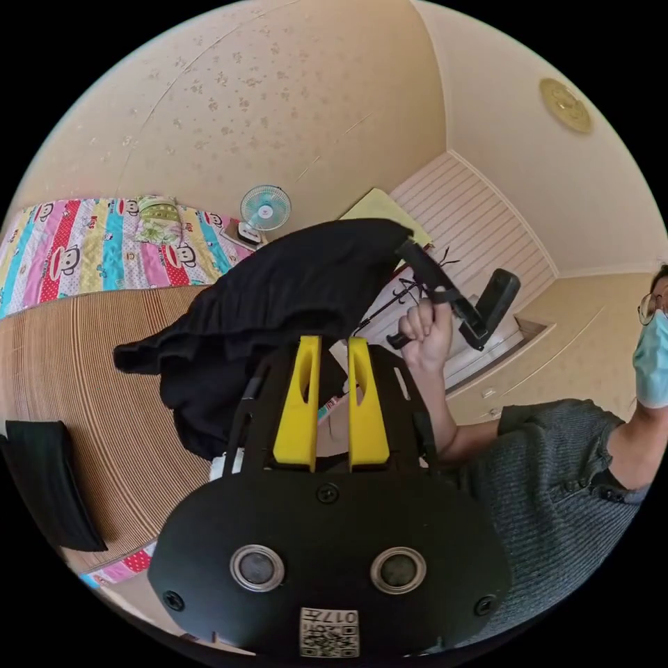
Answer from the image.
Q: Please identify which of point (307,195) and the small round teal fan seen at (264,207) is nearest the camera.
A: the small round teal fan seen at (264,207)
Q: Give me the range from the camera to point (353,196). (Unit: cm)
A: ~197.0 centimetres
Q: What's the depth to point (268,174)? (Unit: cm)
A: ~119.9 centimetres
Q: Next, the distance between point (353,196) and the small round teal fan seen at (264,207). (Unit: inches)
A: ~51.2 inches
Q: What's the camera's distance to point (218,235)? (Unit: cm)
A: ~112.0 centimetres
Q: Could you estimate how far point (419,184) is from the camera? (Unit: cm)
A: ~187.4 centimetres
